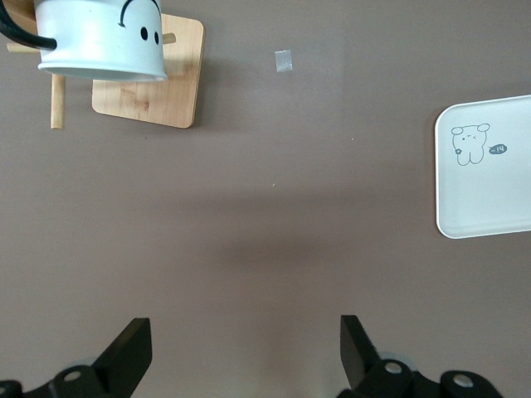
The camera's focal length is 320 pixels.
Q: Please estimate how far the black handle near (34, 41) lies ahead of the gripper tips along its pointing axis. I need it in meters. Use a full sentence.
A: The approach-axis offset between the TCP and the black handle near (34, 41) is 0.061 meters.
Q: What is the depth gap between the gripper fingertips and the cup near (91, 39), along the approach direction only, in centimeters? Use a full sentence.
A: The remaining forward travel before the fingers are even with the cup near (91, 39) is 7.0 centimeters.
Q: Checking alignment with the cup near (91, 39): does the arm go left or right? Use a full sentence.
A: The side of the gripper that the cup near (91, 39) is on is the left.
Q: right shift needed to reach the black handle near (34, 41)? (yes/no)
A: no
